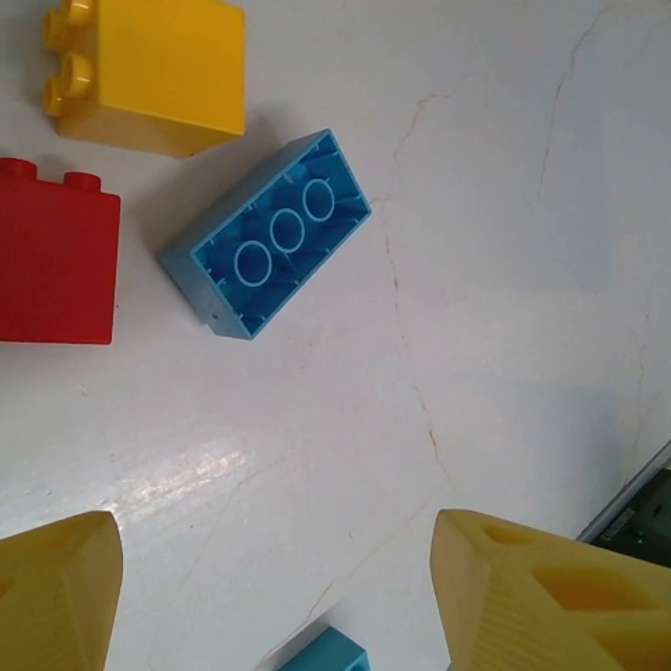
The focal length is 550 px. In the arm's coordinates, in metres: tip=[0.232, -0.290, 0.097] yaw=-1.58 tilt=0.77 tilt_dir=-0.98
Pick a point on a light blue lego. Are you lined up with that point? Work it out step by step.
Light blue lego: pixel (248, 255)
Where the gripper would land, going straight down: (101, 449)
Offset right in the picture ≈ 0.037 m
Offset up in the picture ≈ 0.055 m
Picture right, in the arm's axes = (cos(yaw), sin(yaw)) = (cos(-1.58), sin(-1.58)) = (-0.009, -1.000)
Picture up, in the arm's axes = (-sin(yaw), cos(yaw)) = (1.000, -0.009)
Move = offset right × picture right + offset up × picture up = 0.037 × (-0.009, -1.000) + 0.055 × (1.000, -0.009) = (0.055, -0.037) m
New position = tip + move = (0.232, -0.290) + (0.055, -0.037) = (0.287, -0.327) m
Distance to move = √(0.055² + (-0.037)²) = 0.066 m
Lined up (within 0.02 m)? 0.066 ≥ 0.02, so no
